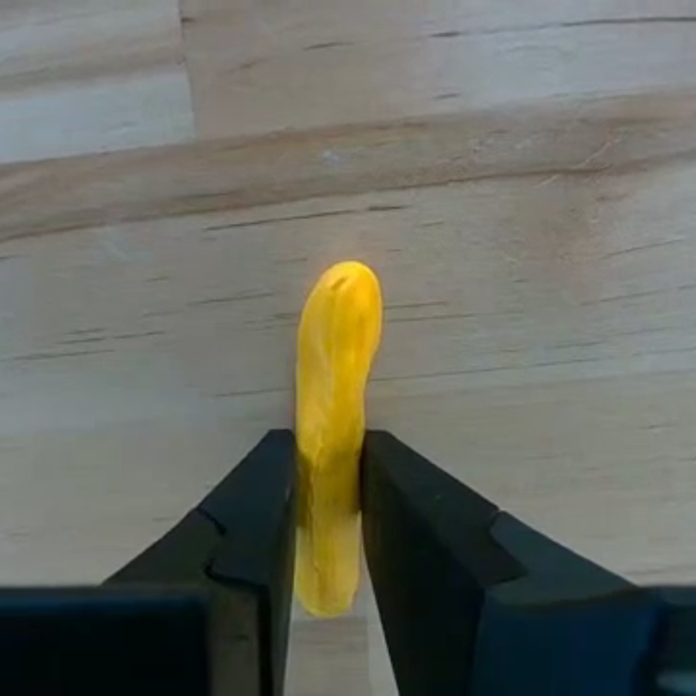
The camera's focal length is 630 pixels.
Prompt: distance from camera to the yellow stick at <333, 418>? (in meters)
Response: 0.098 m or so.

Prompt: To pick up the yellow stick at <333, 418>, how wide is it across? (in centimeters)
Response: About 1.1 cm across.

